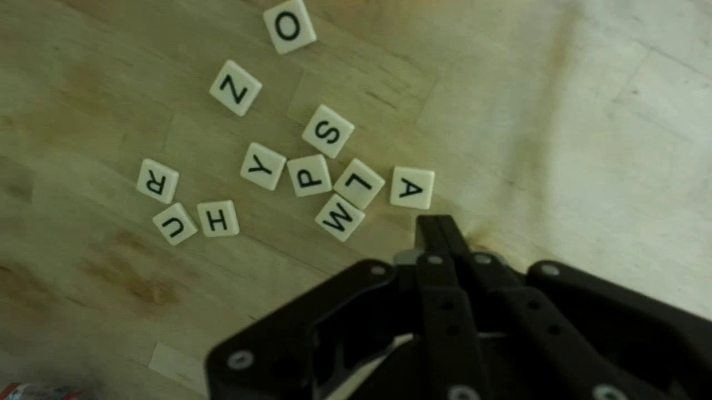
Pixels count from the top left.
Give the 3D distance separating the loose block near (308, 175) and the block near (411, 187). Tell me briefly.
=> Somewhere around 5.0 cm.
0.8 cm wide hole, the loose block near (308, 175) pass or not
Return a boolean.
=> False
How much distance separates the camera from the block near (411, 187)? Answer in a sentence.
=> It's roughly 19.1 cm from the lens.
